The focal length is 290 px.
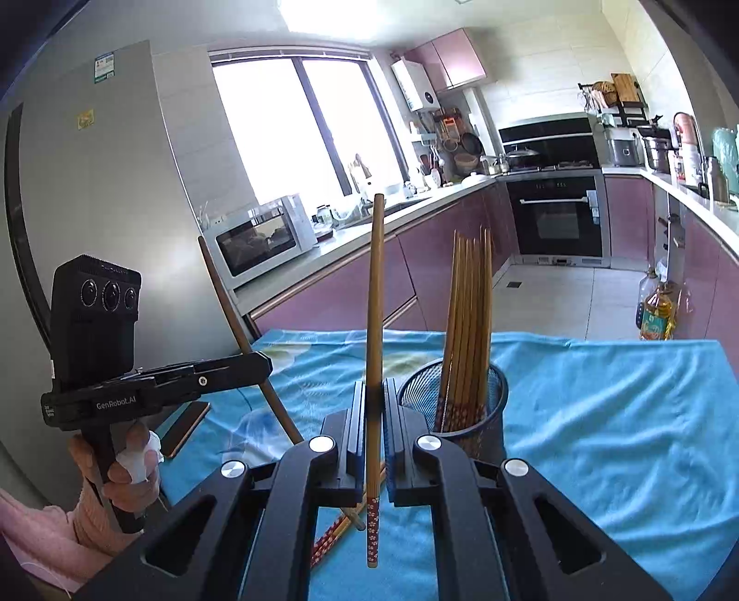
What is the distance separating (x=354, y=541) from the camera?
20.6 centimetres

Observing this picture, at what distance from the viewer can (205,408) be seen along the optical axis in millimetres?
477

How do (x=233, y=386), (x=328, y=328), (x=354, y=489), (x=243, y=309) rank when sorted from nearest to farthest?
(x=354, y=489)
(x=233, y=386)
(x=243, y=309)
(x=328, y=328)

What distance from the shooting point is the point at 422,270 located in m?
1.386

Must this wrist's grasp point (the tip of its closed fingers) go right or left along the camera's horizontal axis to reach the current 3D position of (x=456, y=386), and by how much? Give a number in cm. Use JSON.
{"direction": "right", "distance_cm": 7.3}

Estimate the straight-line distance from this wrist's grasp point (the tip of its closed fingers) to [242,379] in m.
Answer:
0.078

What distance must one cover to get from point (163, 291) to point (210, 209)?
801 millimetres

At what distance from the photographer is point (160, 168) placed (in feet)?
1.600

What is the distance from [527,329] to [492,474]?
1701mm

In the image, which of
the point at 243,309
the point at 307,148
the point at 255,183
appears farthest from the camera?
the point at 307,148

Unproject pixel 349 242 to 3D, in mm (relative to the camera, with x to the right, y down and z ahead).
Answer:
(-80, -298, 1054)

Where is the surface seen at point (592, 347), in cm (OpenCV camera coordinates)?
(29.5, 3.7, 29.1)

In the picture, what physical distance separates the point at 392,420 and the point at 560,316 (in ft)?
5.964

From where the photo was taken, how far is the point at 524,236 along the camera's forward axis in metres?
2.090

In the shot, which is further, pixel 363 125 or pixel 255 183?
pixel 363 125

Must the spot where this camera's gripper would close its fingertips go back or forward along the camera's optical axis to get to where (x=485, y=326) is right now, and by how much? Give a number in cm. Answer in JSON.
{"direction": "forward", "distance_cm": 8.9}

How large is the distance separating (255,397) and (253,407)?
0.029 m

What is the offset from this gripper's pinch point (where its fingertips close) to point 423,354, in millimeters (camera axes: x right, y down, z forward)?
(79, 16, 297)

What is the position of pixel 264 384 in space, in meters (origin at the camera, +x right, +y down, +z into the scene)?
(-0.063, 0.038, 0.157)

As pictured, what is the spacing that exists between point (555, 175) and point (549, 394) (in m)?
2.142

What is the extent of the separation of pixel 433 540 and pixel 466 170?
2885mm

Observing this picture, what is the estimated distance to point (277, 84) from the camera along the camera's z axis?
4.406ft

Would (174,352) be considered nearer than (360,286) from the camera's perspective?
Yes

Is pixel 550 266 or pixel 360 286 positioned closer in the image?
pixel 360 286

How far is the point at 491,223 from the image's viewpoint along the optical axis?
199.7cm

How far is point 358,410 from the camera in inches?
3.95

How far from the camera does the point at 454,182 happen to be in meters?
2.306
